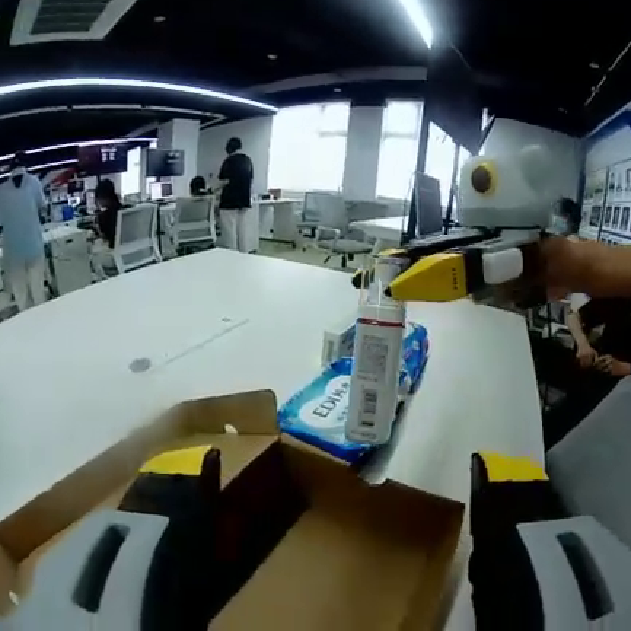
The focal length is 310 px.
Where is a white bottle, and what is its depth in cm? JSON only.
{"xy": [379, 328], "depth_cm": 17.6}
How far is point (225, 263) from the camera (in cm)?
98.2
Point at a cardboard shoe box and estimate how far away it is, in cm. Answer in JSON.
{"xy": [363, 557], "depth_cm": 20.1}
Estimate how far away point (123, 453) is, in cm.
22.6
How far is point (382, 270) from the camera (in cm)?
18.0
